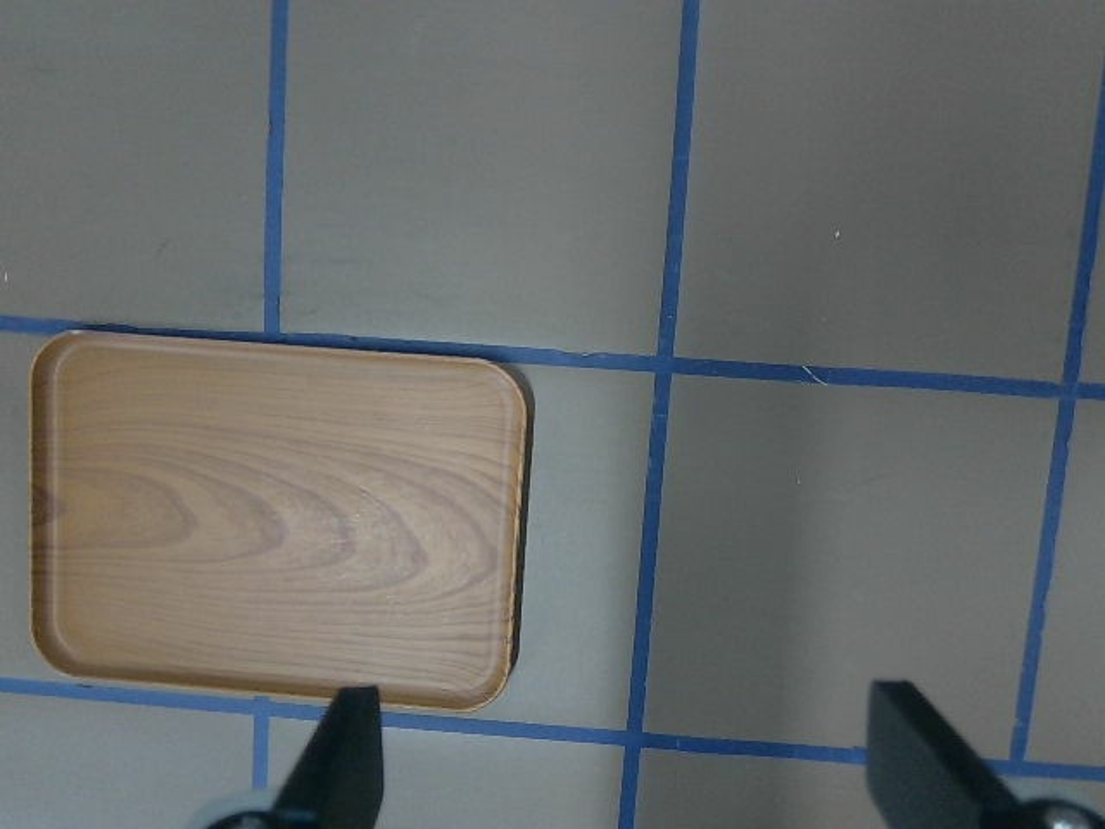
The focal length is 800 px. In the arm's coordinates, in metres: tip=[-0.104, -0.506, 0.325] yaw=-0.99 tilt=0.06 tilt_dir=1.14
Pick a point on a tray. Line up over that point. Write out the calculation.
Tray: pixel (266, 518)
Where the gripper would land: (600, 477)
Gap right in the image: about -0.211 m
Gap up in the image: about -0.022 m
Image right, in the arm's axes = (cos(yaw), sin(yaw)) = (cos(-0.99), sin(-0.99)) = (0.549, -0.836)
Image up, in the arm's axes = (-sin(yaw), cos(yaw)) = (0.836, 0.549)
Move = gap right * image right + gap up * image up = -0.211 * (0.549, -0.836) + (-0.022) * (0.836, 0.549) = (-0.134, 0.164) m
Target = tip + move = (-0.104, -0.506) + (-0.134, 0.164) = (-0.238, -0.342) m
Distance to move = sqrt((-0.134)^2 + 0.164^2) = 0.212 m
Lined up to begin with (within 0.02 m)? 0.212 >= 0.02, so no
